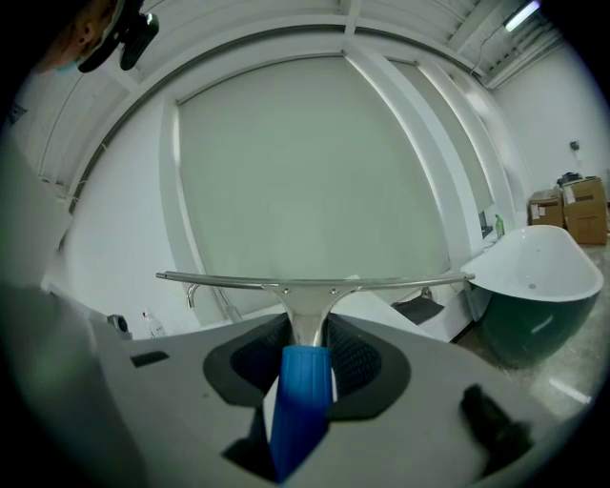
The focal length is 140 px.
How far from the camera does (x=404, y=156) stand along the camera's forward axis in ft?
2.510

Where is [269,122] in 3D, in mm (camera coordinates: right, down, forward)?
(-236, -762, 736)

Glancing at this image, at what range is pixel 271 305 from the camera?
75.6 cm

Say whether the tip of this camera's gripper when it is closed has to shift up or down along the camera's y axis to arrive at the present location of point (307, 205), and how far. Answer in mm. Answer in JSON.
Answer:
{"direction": "up", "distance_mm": 255}

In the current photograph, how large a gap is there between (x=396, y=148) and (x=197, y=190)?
130.5 cm

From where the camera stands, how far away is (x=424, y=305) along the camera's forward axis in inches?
25.63

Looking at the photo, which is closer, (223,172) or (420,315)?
(420,315)

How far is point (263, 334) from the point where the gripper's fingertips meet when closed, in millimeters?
40

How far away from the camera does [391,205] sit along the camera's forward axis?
0.772 m

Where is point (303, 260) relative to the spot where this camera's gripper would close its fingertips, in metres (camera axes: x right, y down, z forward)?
(-0.009, 0.043, 0.659)

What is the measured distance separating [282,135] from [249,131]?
0.225 metres

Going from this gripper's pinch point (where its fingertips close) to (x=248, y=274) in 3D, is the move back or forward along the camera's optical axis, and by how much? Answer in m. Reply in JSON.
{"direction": "forward", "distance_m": 0.649}

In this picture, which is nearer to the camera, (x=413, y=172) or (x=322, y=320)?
(x=322, y=320)

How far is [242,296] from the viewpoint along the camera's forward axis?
0.757 m

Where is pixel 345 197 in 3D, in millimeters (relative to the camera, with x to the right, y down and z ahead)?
(216, -251, 763)

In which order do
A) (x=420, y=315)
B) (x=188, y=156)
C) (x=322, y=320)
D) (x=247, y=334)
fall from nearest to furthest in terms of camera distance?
1. (x=247, y=334)
2. (x=322, y=320)
3. (x=420, y=315)
4. (x=188, y=156)

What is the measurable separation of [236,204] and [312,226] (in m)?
0.441

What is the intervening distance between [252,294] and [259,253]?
0.244 metres

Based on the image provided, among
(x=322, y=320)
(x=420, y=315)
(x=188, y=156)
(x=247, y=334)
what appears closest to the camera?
(x=247, y=334)

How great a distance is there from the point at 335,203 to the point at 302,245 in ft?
0.962

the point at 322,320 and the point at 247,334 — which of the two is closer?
the point at 247,334

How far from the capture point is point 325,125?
74.6 centimetres

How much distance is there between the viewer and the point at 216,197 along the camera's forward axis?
74.2cm

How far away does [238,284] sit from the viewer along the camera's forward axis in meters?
0.126

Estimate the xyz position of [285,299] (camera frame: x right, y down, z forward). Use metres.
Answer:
(-0.016, 0.044, 0.107)

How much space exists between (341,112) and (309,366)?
1.178 meters

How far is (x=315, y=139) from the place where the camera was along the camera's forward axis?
2.452ft
